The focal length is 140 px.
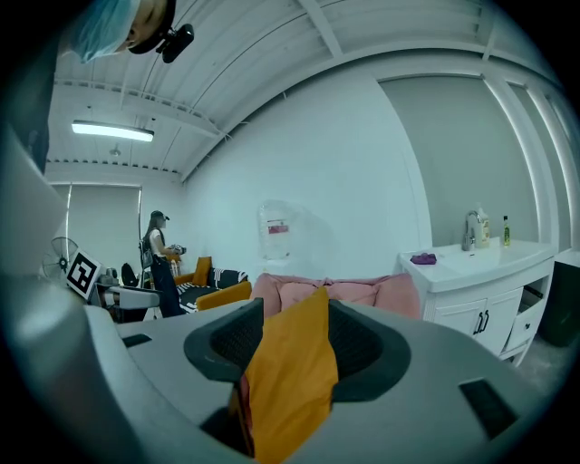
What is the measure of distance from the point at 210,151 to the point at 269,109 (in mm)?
1527

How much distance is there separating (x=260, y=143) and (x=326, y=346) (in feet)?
6.31

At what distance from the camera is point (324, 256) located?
1.13 meters

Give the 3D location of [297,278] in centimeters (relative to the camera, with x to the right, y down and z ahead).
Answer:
(2.3, 20.6, 59.4)

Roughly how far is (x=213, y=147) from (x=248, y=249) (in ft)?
6.38

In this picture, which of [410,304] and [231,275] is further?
[231,275]

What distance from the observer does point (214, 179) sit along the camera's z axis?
2.09m

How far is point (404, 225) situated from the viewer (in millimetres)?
803

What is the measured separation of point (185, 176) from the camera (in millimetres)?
2629

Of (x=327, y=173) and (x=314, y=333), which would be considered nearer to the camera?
(x=314, y=333)

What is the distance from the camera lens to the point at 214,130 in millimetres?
1648

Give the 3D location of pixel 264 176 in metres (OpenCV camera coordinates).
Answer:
(-0.324, -0.645, 1.476)

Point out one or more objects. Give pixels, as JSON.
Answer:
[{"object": "strip light", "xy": [113, 131]}]

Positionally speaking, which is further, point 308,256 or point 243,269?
point 243,269

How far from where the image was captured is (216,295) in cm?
124.5

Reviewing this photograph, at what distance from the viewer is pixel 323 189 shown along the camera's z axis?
43.99 inches

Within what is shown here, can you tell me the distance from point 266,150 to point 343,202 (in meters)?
1.09

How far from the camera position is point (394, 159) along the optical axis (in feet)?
2.65
